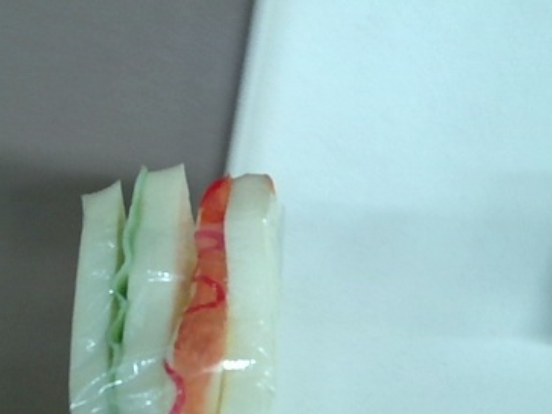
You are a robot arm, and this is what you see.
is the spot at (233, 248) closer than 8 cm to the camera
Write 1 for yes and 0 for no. 0
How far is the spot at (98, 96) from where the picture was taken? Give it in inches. That's 9.7 in.
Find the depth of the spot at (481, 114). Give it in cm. Estimated at 26.4 cm.
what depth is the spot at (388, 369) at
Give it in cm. Somewhere near 27.3 cm.
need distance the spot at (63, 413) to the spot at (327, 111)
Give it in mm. They're about 180 mm apart.
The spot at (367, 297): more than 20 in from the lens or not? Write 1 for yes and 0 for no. 0
